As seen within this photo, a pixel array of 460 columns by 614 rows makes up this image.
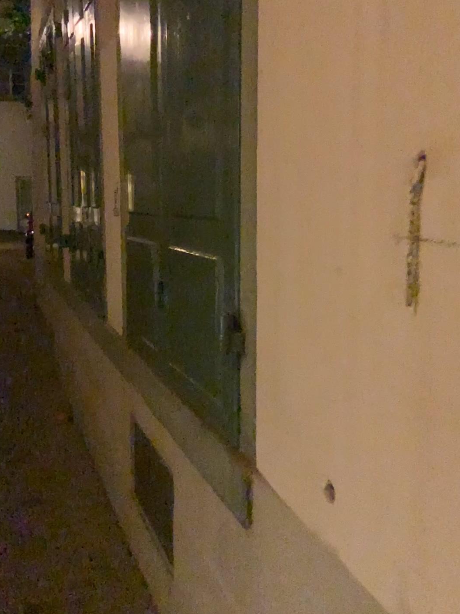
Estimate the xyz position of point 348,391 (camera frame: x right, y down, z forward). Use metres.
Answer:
(0.20, 0.14, 1.17)

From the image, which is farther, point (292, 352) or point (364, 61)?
point (292, 352)

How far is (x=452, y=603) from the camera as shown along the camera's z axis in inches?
36.6

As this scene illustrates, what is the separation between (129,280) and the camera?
2.90m

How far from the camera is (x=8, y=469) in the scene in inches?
151

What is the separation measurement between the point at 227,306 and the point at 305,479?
535 millimetres

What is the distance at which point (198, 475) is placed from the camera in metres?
2.04

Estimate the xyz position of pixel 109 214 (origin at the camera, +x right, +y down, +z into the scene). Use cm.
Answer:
(-51, -39, 290)

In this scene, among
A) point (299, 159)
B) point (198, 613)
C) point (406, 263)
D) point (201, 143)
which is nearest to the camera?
point (406, 263)

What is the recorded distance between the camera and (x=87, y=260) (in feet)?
14.7

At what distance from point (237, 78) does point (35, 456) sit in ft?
9.80

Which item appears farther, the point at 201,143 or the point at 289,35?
the point at 201,143

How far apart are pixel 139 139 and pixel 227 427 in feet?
4.31

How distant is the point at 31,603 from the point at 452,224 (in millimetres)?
2355

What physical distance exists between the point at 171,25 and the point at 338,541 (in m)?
1.56

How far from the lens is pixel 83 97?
4306 millimetres

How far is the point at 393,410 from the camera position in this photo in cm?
104

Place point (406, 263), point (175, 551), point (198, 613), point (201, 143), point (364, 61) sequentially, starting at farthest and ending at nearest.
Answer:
point (175, 551)
point (198, 613)
point (201, 143)
point (364, 61)
point (406, 263)

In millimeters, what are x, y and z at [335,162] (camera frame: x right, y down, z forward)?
(177, -243, 1160)

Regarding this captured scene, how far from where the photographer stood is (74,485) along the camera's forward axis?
3623 millimetres

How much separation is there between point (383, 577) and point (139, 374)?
178 centimetres

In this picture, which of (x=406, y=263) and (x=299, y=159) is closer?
(x=406, y=263)

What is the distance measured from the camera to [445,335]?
90 centimetres
